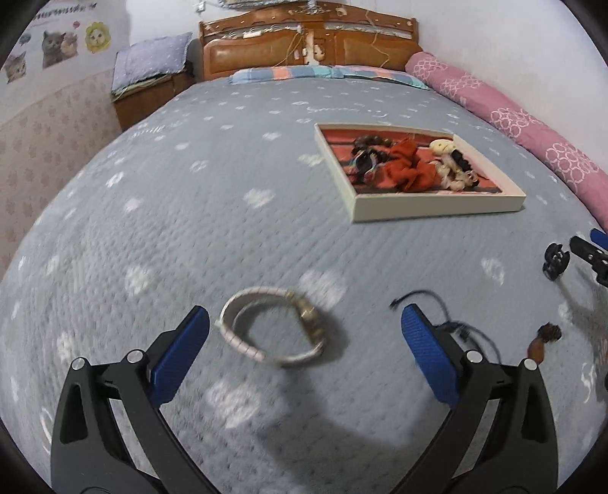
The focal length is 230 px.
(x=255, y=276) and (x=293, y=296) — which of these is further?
(x=255, y=276)

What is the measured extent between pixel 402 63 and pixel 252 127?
5.448 ft

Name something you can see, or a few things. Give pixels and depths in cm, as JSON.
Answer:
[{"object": "grey bedspread", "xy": [228, 182], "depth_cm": 31.5}]

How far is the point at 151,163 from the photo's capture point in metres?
0.386

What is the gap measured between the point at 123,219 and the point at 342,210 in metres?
0.300

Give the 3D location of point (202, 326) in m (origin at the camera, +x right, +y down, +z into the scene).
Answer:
(-0.048, 0.040, 0.098)

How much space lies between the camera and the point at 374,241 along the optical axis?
234 millimetres

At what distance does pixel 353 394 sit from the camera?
0.442 ft

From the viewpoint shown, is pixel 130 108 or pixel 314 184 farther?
pixel 130 108

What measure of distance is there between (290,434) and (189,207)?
27.2 cm

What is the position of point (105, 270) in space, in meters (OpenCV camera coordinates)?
(-0.229, 0.033, 0.197)

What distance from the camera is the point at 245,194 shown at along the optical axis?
0.294 meters

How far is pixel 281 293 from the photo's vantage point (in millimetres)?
167

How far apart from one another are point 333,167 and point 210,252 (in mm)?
185

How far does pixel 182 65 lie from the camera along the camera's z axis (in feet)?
3.769

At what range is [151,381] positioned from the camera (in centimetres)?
5.6

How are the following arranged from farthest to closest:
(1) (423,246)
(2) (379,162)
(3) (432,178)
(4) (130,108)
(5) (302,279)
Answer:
(4) (130,108) > (2) (379,162) > (3) (432,178) > (1) (423,246) > (5) (302,279)

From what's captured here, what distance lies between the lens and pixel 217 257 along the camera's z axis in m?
0.220
